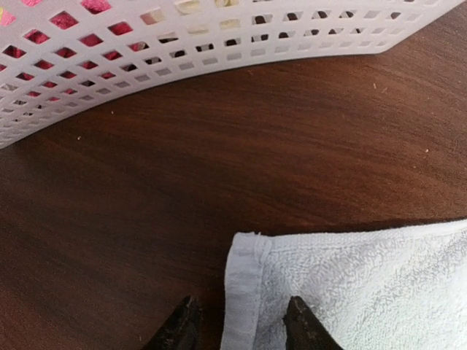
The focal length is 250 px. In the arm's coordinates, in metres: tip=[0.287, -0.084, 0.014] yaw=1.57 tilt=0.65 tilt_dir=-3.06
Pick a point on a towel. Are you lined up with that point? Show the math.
Towel: at (384, 289)
Going straight down, the gripper lands at: (242, 306)
Gap right in the image ≈ 0.067 m
Gap up in the image ≈ 0.003 m
Image right, in the arm's axes = (cos(yaw), sin(yaw)) = (cos(1.57), sin(1.57)) = (0.001, 1.000)
Image up, in the arm's axes = (-sin(yaw), cos(yaw)) = (-1.000, 0.001)
Move = gap right × image right + gap up × image up = 0.067 × (0.001, 1.000) + 0.003 × (-1.000, 0.001) = (-0.003, 0.067) m
Goal = tip + move = (0.287, -0.084) + (-0.003, 0.067) = (0.284, -0.017) m
Distance to move = √((-0.003)² + 0.067²) = 0.067 m
Lined up (within 0.02 m)? 0.067 ≥ 0.02, so no
